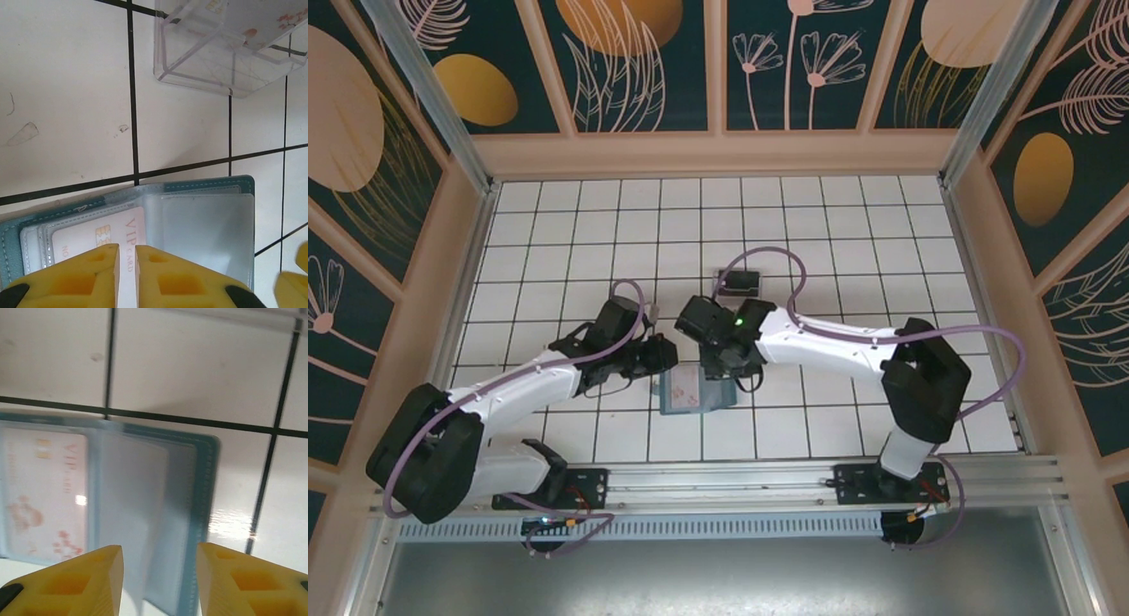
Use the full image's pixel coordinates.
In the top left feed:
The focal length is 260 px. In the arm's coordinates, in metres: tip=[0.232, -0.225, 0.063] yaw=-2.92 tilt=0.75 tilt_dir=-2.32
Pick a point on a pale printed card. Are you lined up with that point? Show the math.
Pale printed card: at (281, 17)
Spot straight below the gripper: (70, 224)
Error right in the image ~ 0.132 m
Error up in the image ~ 0.122 m
Image right, in the arm's axes = (cos(yaw), sin(yaw)) = (cos(-2.92), sin(-2.92)) = (-0.976, -0.220)
Image up, in the arm's axes = (-sin(yaw), cos(yaw)) = (0.220, -0.976)
Move = error right * image right + error up * image up = 0.132 * (-0.976, -0.220) + 0.122 * (0.220, -0.976) = (-0.102, -0.148) m
Goal = tip + move = (0.232, -0.225) + (-0.102, -0.148) = (0.130, -0.373) m
Distance to move = sqrt((-0.102)**2 + (-0.148)**2) = 0.180 m
Lined up (within 0.02 m)? 0.180 >= 0.02, so no
